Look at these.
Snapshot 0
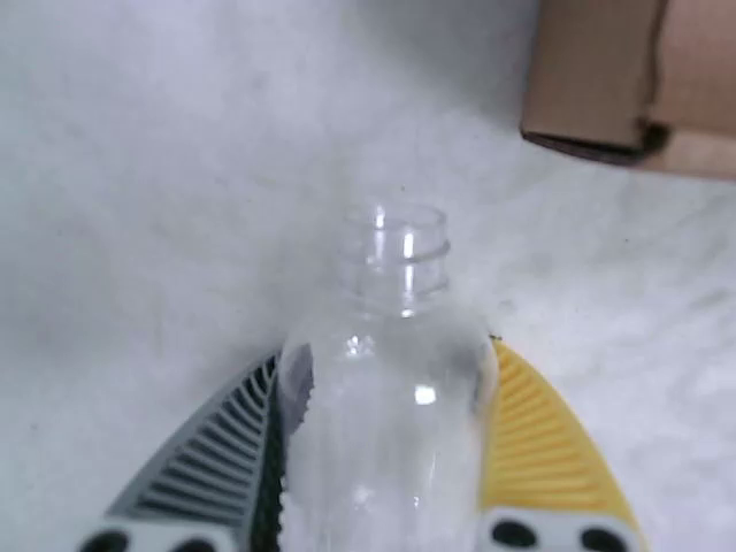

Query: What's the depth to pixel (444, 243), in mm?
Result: 119 millimetres
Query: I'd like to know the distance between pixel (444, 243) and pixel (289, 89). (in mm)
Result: 47 millimetres
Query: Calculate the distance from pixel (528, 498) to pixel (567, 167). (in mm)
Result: 69 millimetres
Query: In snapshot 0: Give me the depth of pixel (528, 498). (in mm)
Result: 102 millimetres
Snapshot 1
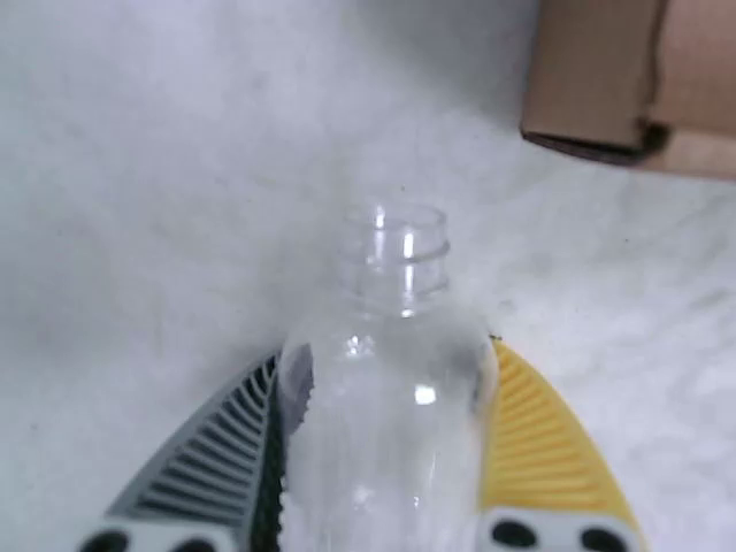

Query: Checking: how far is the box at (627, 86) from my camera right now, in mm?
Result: 61 millimetres
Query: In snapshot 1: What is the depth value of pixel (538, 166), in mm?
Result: 112 millimetres
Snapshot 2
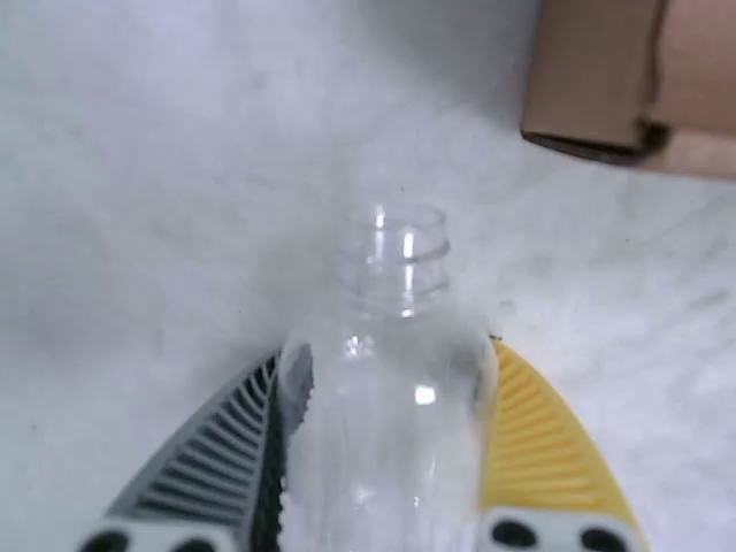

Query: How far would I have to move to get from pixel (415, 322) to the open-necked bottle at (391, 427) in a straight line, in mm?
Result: 27 millimetres
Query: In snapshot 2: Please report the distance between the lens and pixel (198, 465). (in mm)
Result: 109 millimetres
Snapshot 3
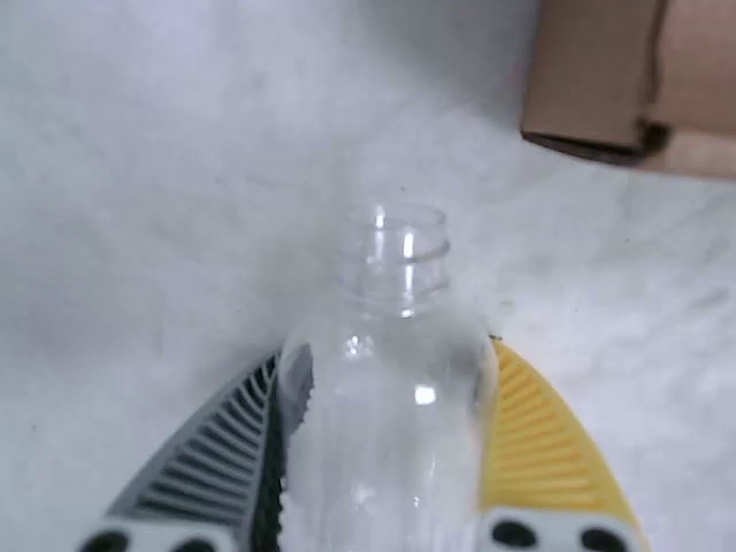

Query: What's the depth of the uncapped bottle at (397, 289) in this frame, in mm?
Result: 136 millimetres
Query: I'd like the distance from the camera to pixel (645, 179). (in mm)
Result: 113 millimetres
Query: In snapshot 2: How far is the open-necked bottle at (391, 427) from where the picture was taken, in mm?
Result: 124 millimetres
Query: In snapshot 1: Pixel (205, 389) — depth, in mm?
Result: 130 millimetres
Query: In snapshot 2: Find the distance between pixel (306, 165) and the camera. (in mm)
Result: 113 millimetres
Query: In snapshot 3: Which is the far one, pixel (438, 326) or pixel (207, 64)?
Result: pixel (438, 326)
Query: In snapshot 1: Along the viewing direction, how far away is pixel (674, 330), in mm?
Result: 123 millimetres
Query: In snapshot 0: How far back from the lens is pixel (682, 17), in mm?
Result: 54 millimetres
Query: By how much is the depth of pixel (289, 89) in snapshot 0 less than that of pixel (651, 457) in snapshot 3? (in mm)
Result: 24 millimetres
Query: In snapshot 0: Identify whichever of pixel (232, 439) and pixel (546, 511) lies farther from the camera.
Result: pixel (232, 439)
